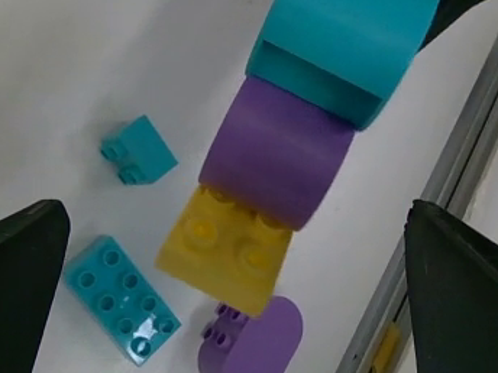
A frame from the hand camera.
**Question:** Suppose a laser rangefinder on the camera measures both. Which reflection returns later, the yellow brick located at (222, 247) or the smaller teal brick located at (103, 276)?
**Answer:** the smaller teal brick

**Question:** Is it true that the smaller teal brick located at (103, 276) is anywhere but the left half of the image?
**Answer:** no

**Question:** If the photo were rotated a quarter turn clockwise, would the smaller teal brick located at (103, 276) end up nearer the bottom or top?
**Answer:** top

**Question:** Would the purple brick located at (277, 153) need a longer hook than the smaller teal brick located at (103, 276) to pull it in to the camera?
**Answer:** no

